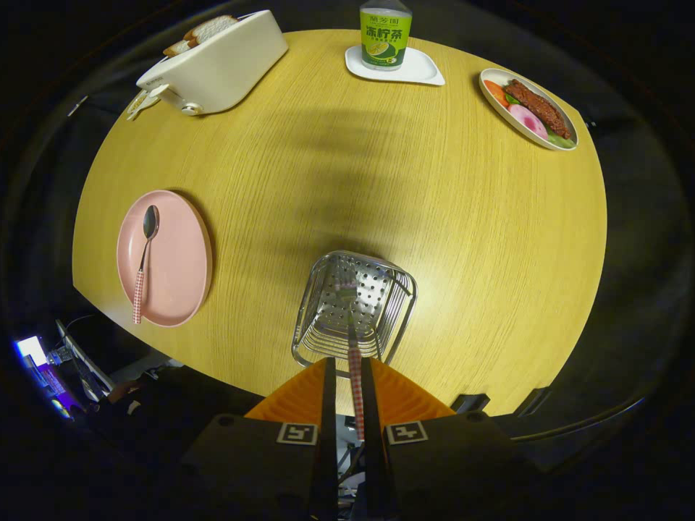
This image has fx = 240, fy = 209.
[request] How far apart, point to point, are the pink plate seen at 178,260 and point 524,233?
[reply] 46.1 centimeters
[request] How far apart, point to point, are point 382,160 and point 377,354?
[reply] 25.5 centimeters
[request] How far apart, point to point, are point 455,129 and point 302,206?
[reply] 22.7 centimeters
